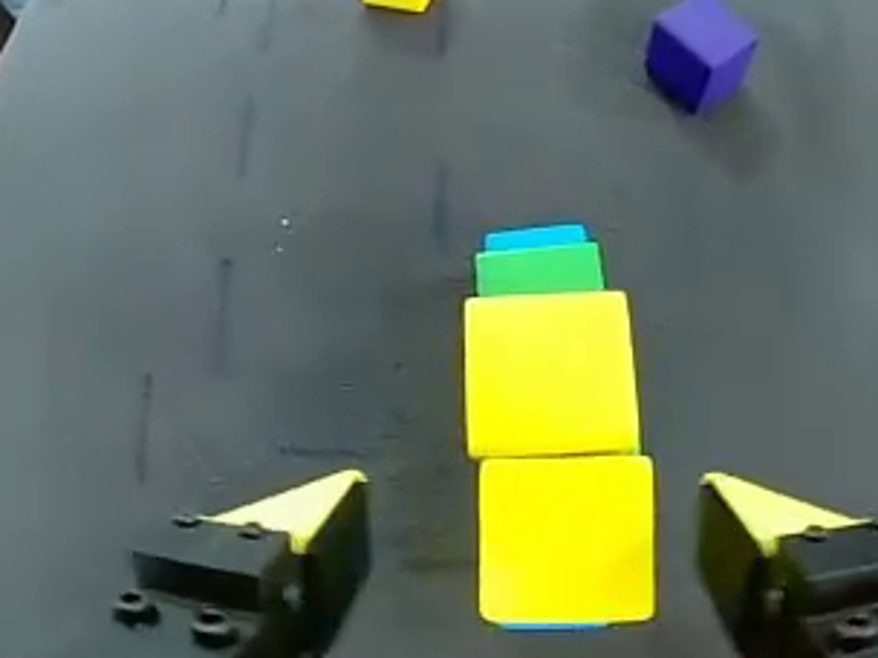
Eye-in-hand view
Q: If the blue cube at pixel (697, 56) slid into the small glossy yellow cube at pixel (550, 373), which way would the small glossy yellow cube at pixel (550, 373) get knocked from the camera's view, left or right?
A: left
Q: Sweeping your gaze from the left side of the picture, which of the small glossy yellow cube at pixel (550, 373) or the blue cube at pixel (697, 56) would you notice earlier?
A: the small glossy yellow cube
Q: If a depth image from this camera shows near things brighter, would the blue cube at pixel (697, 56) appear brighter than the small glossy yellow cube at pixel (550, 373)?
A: no
